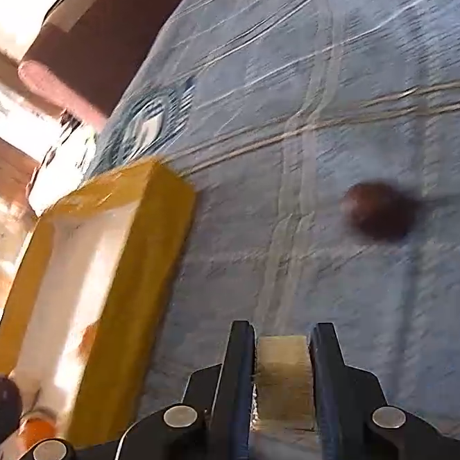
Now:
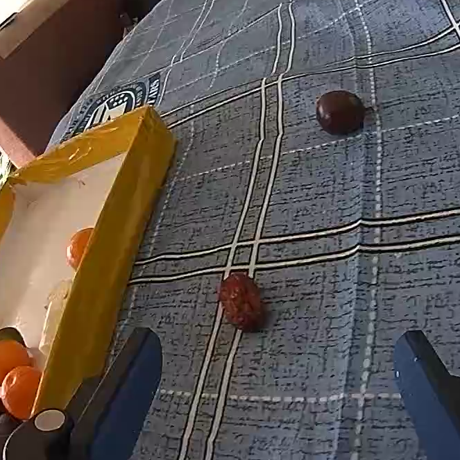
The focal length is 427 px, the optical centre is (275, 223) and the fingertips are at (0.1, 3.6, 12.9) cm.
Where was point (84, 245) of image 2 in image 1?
[90, 338]
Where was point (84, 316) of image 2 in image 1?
[98, 410]
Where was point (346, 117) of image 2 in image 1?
[382, 226]
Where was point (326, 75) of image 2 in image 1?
[370, 126]
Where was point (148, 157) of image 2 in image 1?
[159, 226]
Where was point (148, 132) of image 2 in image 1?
[156, 193]
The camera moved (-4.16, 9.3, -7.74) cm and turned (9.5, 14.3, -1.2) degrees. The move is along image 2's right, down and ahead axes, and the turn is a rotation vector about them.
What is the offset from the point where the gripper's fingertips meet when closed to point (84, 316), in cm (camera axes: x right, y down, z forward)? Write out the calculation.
Match in image 1: (98, 410)
Lens distortion: too large to triangulate
Depth by eye ≈ 22.2 cm
Right of the camera ≈ -10.9 cm
Down from the camera ≈ 5.3 cm
Offset = (right, down, depth) - fingertips = (-10.9, 5.3, 22.2) - (0.1, 3.6, 12.9) = (-11.0, 1.7, 9.3) cm
Would closing now pinch that exact spot? no
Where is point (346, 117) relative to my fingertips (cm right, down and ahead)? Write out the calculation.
Match in image 1: (382, 226)
Lens distortion: small
With the camera's turn undone = (382, 226) rotated by (-9.5, -14.3, 1.2) degrees = (273, 298)
Parallax in y = 298 - 117 = 181 px
Pixels from centre = 298 - 223 = 75 px
Depth = (focal length × move down - pixels from centre × move ahead) / parallax = (427 × 9.3 - 75 × (-7.74)) / 181 = (3971.1 - (-580.5)) / 181 = 4551.6 / 181 = 25.1 cm
Right of the camera ≈ 4.3 cm
Down from the camera ≈ -6.5 cm
Offset = (right, down, depth) - fingertips = (4.3, -6.5, 25.1) - (0.1, 3.6, 12.9) = (4.2, -10.1, 12.2) cm
Would closing now pinch that exact spot? no
